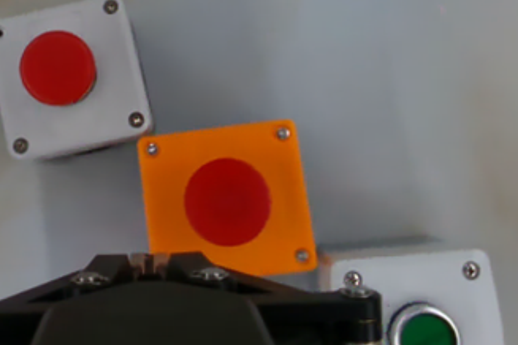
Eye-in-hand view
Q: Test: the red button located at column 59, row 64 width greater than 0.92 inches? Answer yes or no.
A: yes
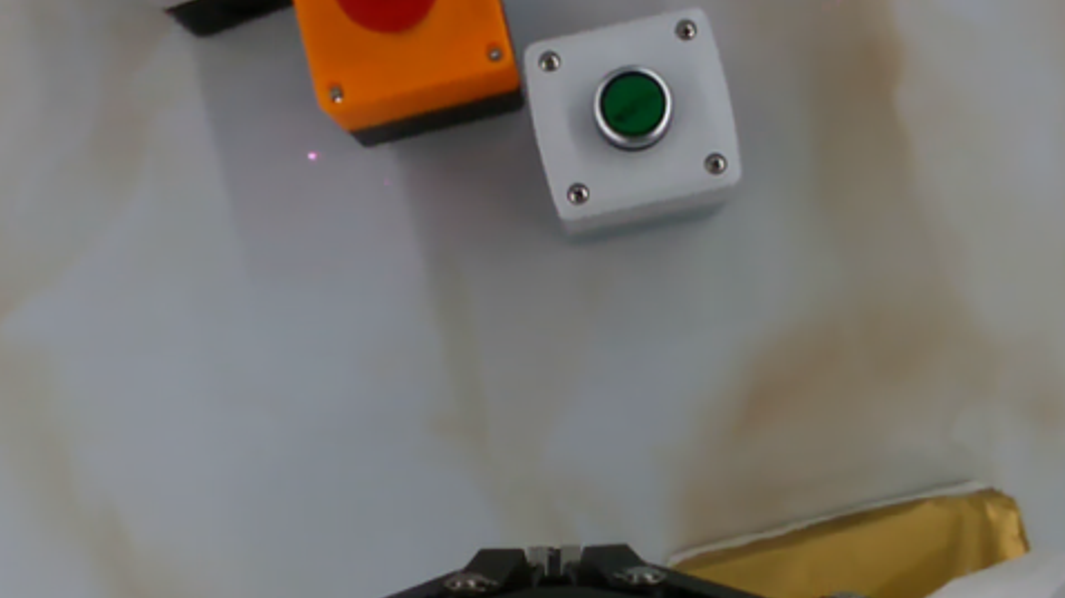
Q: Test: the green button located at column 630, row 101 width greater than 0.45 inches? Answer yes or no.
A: yes
